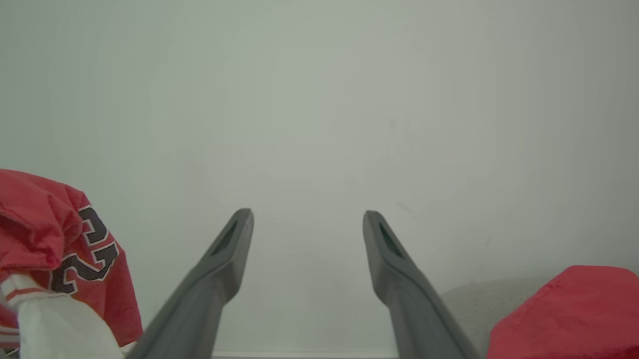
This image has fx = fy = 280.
In the depth comparison of the spot at x=175, y=93 and the spot at x=43, y=280, the closer one is the spot at x=43, y=280.
The spot at x=0, y=244 and the spot at x=252, y=174 sit about 16.3 in from each other.
The distance between the camera and the spot at x=448, y=130 comes out to 20.5 in.
Of the spot at x=252, y=174 and the spot at x=0, y=244, the one farther from the camera is the spot at x=252, y=174.
